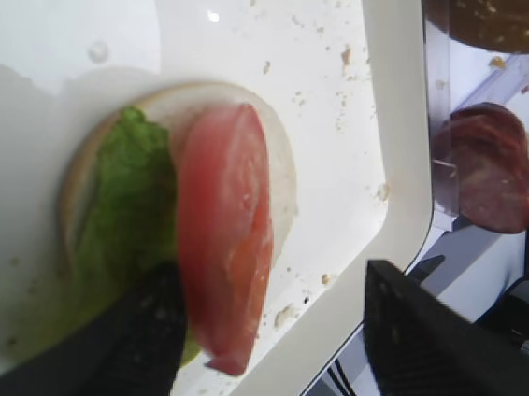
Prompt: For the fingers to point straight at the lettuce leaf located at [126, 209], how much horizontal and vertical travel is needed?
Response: 4.2 cm to the left / 1.7 cm up.

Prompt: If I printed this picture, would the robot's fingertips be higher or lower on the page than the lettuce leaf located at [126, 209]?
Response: Lower.

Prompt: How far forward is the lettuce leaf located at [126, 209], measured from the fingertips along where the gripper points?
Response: 1.6 cm.

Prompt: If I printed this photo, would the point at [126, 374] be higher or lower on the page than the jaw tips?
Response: Lower.

